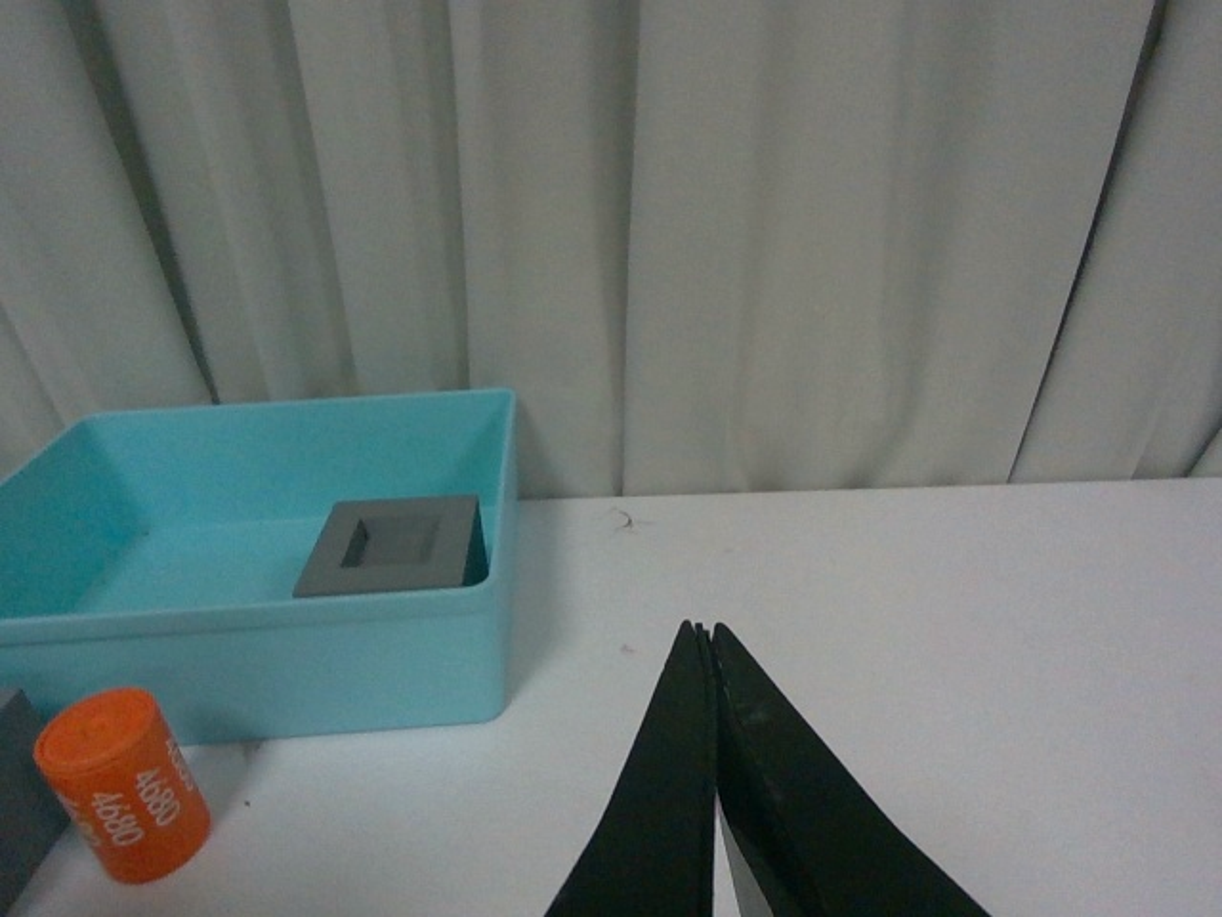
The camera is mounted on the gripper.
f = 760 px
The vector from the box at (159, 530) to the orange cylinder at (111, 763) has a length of 32.4 cm.
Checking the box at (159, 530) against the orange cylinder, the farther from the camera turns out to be the box.
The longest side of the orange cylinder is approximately 9.0 cm.
